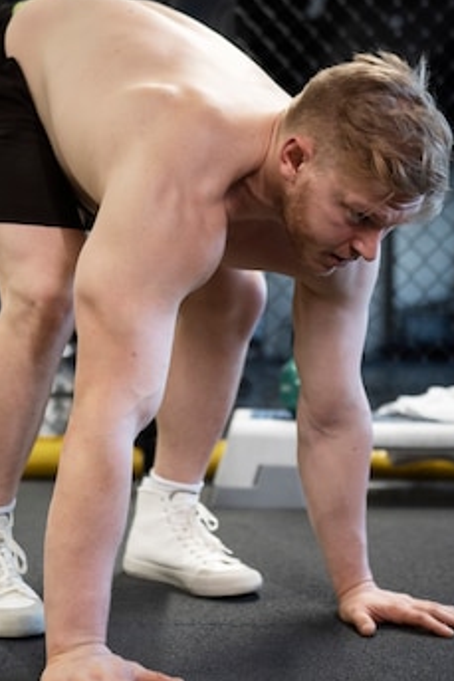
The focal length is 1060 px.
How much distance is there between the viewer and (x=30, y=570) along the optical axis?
164 cm

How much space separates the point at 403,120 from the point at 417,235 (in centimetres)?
618

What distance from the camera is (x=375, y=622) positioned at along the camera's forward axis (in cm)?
135

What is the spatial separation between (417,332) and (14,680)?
22.6ft

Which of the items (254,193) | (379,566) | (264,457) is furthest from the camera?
(264,457)

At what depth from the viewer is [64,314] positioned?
135cm

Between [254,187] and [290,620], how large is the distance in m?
0.58

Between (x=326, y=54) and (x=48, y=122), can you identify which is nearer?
(x=48, y=122)

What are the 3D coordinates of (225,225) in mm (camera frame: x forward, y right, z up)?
(1118, -2, 122)

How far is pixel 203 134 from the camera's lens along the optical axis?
3.58 ft

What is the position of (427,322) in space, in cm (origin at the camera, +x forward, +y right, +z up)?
(783, 147, 14)

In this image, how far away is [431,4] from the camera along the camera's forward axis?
7.15 metres

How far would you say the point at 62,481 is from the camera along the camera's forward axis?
105 centimetres

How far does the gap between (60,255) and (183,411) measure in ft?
1.10

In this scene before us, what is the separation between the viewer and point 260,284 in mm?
1565

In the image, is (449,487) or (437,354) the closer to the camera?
(449,487)

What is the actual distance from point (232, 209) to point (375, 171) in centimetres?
20

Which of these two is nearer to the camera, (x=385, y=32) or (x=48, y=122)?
(x=48, y=122)

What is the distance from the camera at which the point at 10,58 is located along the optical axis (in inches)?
54.2

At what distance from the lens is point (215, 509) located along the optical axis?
2.19 meters

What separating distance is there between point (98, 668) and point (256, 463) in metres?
1.17

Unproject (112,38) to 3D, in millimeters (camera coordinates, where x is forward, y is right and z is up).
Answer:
(1231, -136, 357)

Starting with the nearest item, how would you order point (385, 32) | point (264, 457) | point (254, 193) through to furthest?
point (254, 193)
point (264, 457)
point (385, 32)
